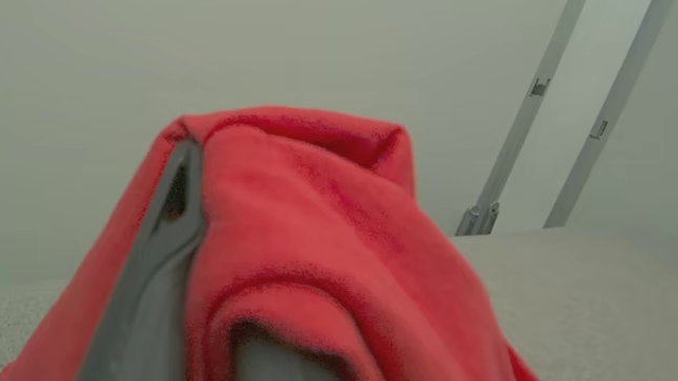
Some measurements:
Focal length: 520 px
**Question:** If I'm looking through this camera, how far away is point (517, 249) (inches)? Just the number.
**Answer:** 23

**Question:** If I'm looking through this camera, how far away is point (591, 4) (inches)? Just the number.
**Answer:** 40

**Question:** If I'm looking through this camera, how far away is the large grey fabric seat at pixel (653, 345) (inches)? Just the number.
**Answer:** 18

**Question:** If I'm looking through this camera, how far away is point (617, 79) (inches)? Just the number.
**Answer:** 39

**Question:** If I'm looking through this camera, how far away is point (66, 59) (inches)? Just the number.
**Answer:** 19

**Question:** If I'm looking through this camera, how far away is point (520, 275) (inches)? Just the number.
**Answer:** 20

